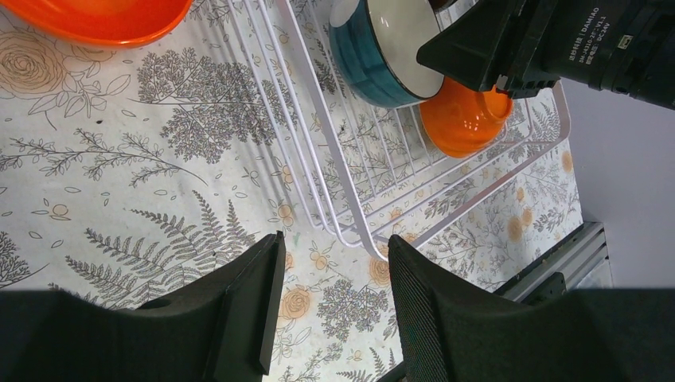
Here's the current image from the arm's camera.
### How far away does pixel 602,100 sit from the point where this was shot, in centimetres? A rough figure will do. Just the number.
62

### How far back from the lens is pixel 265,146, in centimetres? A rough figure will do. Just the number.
30

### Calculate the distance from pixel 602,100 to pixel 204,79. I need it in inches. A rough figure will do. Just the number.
27

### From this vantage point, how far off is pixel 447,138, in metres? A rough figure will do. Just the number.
0.36

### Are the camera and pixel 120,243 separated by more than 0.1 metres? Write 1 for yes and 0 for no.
1

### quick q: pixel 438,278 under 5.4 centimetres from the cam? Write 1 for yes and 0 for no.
0

